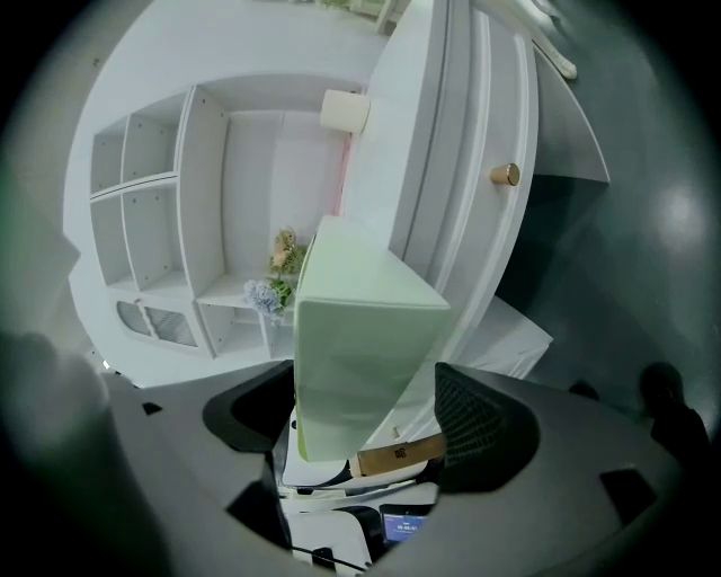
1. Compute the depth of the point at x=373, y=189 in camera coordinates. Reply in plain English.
The camera depth at the point at x=373, y=189 is 185mm.
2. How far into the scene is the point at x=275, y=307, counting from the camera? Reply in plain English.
In camera coordinates, the point at x=275, y=307 has a depth of 468mm.
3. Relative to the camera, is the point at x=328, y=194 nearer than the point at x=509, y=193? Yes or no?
No.
